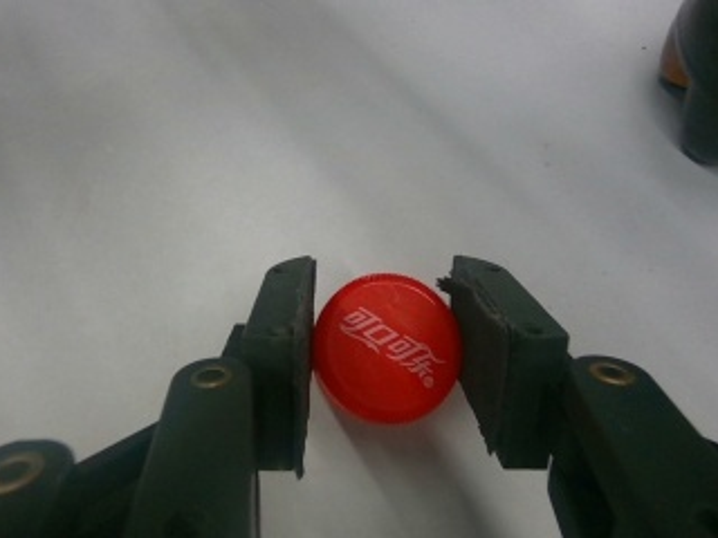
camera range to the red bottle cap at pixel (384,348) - 8.0 cm
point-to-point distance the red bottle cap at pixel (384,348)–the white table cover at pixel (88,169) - 11.9 cm
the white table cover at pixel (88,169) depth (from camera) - 14.7 cm
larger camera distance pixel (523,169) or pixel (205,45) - pixel (205,45)
